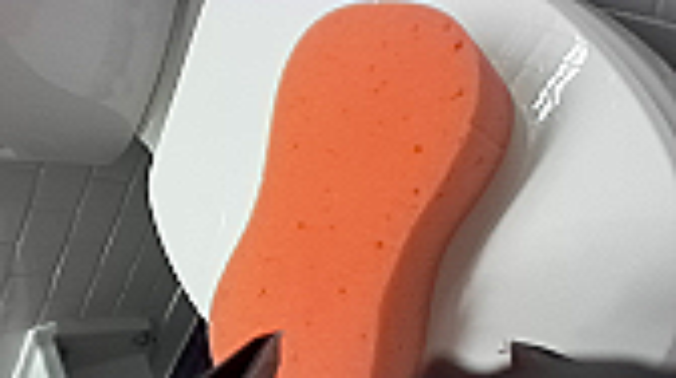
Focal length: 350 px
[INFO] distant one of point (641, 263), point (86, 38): Point (86, 38).
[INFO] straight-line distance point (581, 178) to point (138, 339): 108.8 centimeters.
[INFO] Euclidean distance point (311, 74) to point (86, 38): 33.7 centimeters.
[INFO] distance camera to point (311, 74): 18.4 centimeters.
